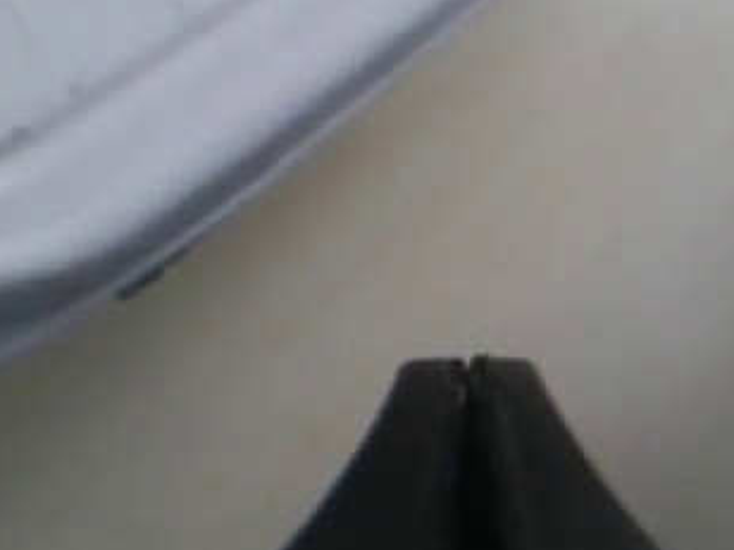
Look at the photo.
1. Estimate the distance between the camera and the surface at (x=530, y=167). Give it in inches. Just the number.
7.7
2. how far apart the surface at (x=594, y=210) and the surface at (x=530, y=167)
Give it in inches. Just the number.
0.5
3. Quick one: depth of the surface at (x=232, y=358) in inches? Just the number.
7.0
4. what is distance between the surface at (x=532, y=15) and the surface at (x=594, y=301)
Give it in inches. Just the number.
2.0
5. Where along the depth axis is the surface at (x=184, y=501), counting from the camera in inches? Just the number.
6.9
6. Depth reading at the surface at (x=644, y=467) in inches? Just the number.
7.6
